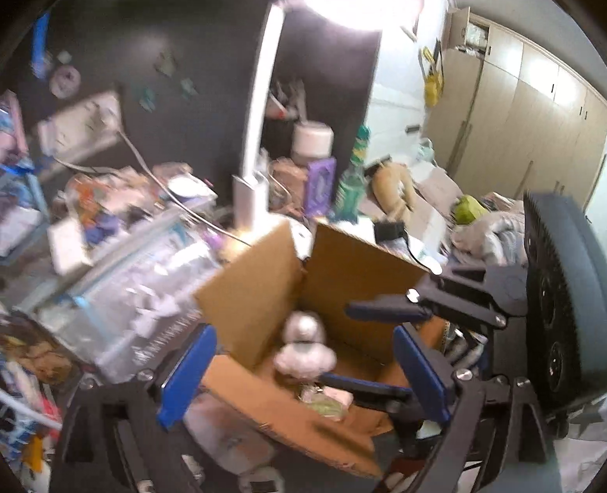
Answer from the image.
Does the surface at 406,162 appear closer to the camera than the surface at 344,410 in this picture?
no
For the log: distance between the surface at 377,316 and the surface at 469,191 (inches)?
105.3
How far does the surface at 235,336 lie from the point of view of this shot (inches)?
8.0
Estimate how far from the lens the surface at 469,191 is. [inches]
82.1
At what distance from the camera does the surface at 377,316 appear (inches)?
6.1
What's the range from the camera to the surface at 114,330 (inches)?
8.1
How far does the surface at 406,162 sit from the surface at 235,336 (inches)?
61.2
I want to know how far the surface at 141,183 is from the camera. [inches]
11.7
